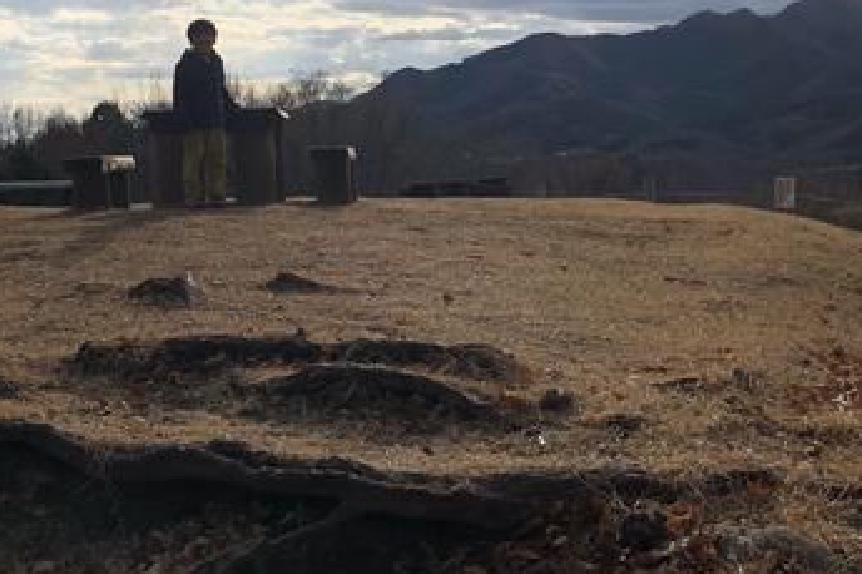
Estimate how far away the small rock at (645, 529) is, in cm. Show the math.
Edges: (618, 529), (671, 529)
Real span ≈ 20.9 cm
Span in pixels = 671 - 618 = 53 px
Focal length ≈ 1340 px
Distance = focal length · real span / span in pixels = 1340 · 20.9 / 53 = 528.4 cm
